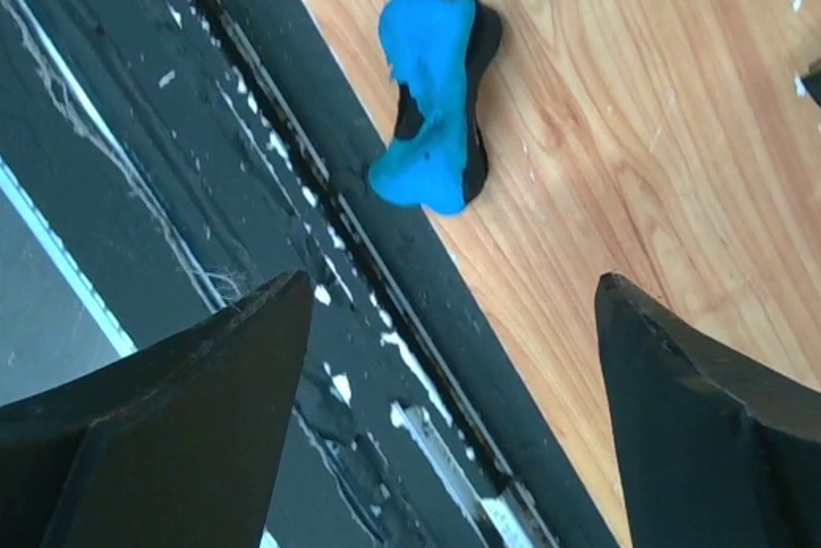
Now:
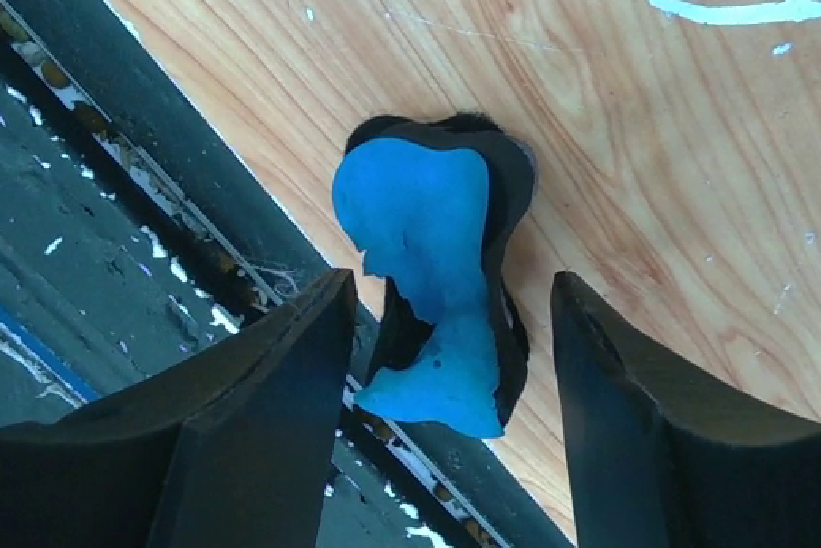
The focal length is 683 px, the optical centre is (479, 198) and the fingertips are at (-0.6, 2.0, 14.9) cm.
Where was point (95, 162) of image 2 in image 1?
[210, 21]
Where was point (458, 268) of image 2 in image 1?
[449, 77]
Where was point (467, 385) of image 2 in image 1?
[445, 168]
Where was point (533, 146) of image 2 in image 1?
[505, 19]
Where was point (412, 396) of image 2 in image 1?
[406, 182]
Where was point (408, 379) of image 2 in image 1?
[406, 166]
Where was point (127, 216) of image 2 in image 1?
[225, 58]
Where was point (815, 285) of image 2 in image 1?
[675, 131]
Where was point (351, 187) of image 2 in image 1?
[392, 17]
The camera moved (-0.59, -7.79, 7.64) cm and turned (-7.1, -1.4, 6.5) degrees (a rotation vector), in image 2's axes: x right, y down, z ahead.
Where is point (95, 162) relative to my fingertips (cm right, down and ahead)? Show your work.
Same point in image 1: (210, 21)
Lens distortion: small
With the camera's turn undone = (210, 21) rotated by (7.1, 1.4, -6.5) degrees = (196, -38)
Disparity in y = -38 - 162 = -200 px
Pixels from centre = -38 - 198 = -236 px
Depth = (focal length * move down - pixels from centre * move ahead) / disparity = (683 * (-7.79) - (-236) * 7.64) / (-200) = (-5320.57 - (-1803.04)) / (-200) = -3517.53 / (-200) = 17.6 cm
Right of the camera = (x - centre x) * depth / focal length = (95 - 479) * 17.6 / 683 = -9.9 cm
Down from the camera = (y - centre y) * depth / focal length = (162 - 198) * 17.6 / 683 = -0.9 cm
From the fingertips = (right, down, depth) - fingertips = (-9.9, -0.9, 17.6) - (-0.6, 2.0, 14.9) = (-9.3, -2.9, 2.7) cm
Would closing now pinch that exact spot? no
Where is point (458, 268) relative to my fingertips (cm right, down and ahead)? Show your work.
Same point in image 1: (449, 77)
Lens distortion: small
With the camera's turn undone = (449, 77) rotated by (7.1, 1.4, -6.5) degrees = (446, -9)
Disparity in y = -9 - 268 = -277 px
Pixels from centre = -9 - 198 = -207 px
Depth = (focal length * move down - pixels from centre * move ahead) / disparity = (683 * (-7.79) - (-207) * 7.64) / (-277) = (-5320.57 - (-1581.48)) / (-277) = -3739.09 / (-277) = 13.5 cm
Right of the camera = (x - centre x) * depth / focal length = (458 - 479) * 13.5 / 683 = -0.4 cm
Down from the camera = (y - centre y) * depth / focal length = (268 - 198) * 13.5 / 683 = 1.4 cm
From the fingertips = (right, down, depth) - fingertips = (-0.4, 1.4, 13.5) - (-0.6, 2.0, 14.9) = (0.2, -0.6, -1.4) cm
Would closing now pinch that exact spot? maybe
